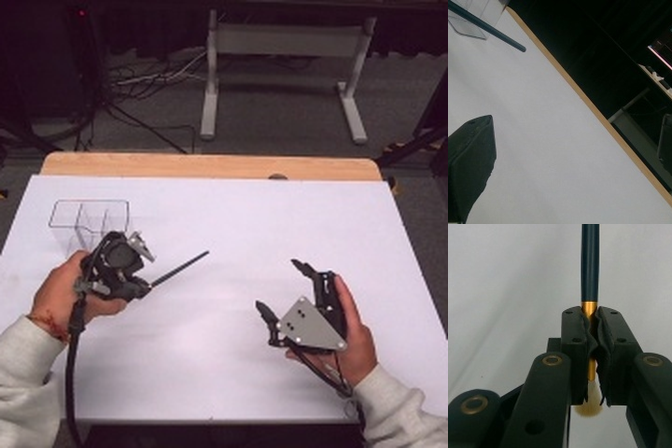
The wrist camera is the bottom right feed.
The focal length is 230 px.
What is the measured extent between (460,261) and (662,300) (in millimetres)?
167

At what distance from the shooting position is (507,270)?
7.31 inches

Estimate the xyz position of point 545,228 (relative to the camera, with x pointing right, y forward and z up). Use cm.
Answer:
(-1.1, 18.5, 8.8)

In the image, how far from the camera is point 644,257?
0.176 m

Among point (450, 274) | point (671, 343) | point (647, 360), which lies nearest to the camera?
point (647, 360)

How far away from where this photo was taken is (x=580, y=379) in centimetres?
8.3

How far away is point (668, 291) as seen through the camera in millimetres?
172

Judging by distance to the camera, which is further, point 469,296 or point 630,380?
point 469,296

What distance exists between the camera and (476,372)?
0.182 meters

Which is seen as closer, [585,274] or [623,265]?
[585,274]

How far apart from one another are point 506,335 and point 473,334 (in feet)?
0.088

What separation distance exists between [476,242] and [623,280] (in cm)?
12.5

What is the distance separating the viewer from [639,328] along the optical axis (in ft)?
0.567

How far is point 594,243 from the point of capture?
0.292 ft

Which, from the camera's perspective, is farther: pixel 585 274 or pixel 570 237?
pixel 570 237

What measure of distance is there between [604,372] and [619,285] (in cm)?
11.0

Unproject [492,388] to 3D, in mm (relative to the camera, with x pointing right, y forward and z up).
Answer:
(-53, 180, -41)

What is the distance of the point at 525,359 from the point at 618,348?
0.113m

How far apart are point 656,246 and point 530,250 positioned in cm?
10.2

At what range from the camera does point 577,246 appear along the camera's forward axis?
18.2cm

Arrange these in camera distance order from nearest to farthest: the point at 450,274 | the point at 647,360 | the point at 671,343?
1. the point at 647,360
2. the point at 671,343
3. the point at 450,274

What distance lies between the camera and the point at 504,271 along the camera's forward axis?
0.186 m

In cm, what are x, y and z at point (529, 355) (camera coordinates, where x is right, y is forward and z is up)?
(-2.4, 17.9, -1.5)
